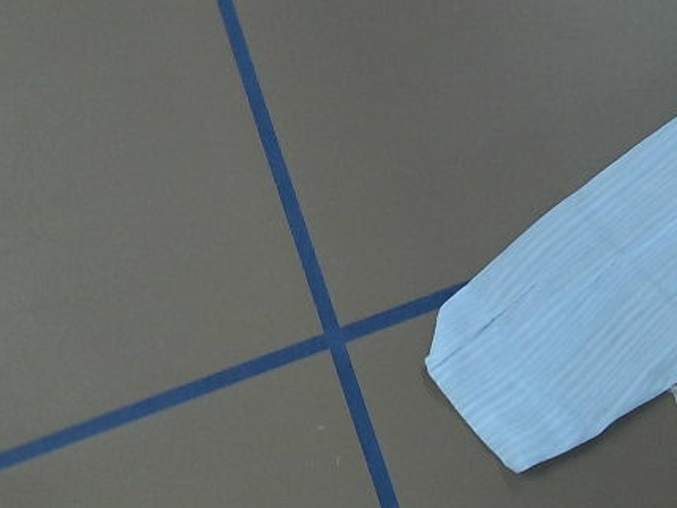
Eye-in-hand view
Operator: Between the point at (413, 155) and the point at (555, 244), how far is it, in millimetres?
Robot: 104 millimetres
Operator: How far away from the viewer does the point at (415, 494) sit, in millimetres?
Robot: 411 millimetres
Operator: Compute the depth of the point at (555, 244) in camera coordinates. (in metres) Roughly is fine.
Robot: 0.43 metres
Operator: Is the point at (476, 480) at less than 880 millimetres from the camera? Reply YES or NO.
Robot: YES
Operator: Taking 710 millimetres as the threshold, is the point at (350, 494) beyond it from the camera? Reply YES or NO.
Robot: NO
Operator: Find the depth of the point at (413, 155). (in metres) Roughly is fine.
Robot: 0.46 metres
